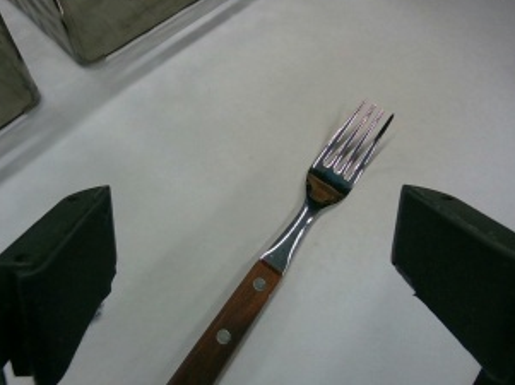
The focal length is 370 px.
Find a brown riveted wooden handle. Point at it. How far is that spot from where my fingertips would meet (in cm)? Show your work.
Where the fingertips would meet: at (257, 204), depth ~ 11.4 cm
Brown riveted wooden handle: at (209, 356), depth ~ 15.1 cm
Ahead = object depth - fingertip depth = 15.1 - 11.4 = 3.7 cm
Right of the fingertips ~ -1.6 cm
Down from the fingertips ~ 6.4 cm
Distance = sqrt(ahead**2 + right**2 + down**2) = sqrt(3.7**2 + (-1.6)**2 + 6.4**2) = 7.6 cm
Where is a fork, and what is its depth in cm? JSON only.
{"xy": [336, 171], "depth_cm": 20.1}
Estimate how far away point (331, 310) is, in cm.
17.0
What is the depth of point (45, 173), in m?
0.188
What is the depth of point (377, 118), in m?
0.221
